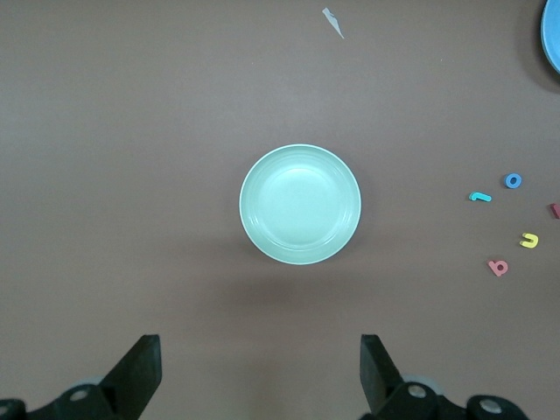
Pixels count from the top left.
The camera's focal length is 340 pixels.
Q: What is the vertical displacement of the green plate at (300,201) from the gripper axis in the gripper frame (centimetres)?
A: up by 4.7 cm
Q: tcp to the green plate along the approach axis, how far
[centimetres]
A: ~41.2 cm
Q: Which way, and how far, should the hand shift sideways to be centered on the green plate (centimetres)?
A: right by 3.9 cm
